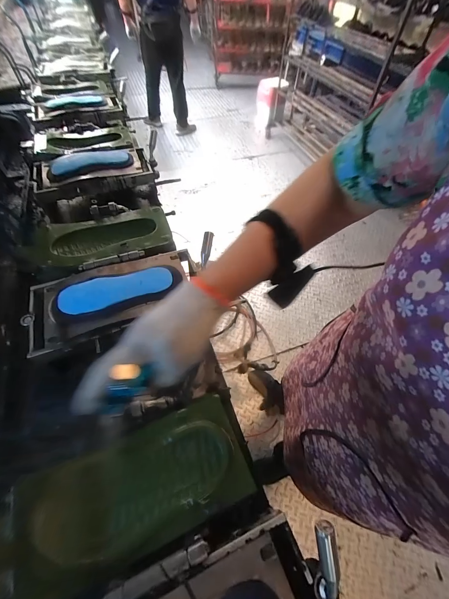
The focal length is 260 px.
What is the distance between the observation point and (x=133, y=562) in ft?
1.217

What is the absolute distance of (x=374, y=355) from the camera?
24.7cm

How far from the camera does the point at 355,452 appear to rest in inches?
12.43

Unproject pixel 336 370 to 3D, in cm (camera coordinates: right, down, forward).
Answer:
(15.3, 9.6, 35.2)

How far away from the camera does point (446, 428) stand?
17.0 centimetres

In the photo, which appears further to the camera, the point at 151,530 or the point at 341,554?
the point at 341,554

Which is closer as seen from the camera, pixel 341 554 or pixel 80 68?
pixel 341 554

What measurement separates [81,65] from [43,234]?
1.935 meters

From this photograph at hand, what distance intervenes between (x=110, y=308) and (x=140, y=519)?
1.252ft

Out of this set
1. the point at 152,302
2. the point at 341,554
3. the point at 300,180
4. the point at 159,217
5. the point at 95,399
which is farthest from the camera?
the point at 341,554

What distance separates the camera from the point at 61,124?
1.315m

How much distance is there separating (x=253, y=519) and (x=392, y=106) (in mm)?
650

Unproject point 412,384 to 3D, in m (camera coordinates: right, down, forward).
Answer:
(0.141, 0.064, 0.193)

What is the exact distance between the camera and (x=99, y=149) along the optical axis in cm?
101.6

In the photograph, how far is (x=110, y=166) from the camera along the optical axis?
94.4 cm

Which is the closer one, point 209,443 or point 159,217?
point 209,443

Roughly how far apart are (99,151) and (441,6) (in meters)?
2.349

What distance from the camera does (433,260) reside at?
17.2 centimetres

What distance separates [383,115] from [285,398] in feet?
2.366

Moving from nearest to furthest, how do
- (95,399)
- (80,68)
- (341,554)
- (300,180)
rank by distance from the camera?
(95,399) < (300,180) < (341,554) < (80,68)

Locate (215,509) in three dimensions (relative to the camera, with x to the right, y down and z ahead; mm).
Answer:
(-13, 328, 403)

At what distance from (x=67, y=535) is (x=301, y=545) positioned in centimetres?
96.7

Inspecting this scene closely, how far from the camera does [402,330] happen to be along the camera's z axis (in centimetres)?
19.7
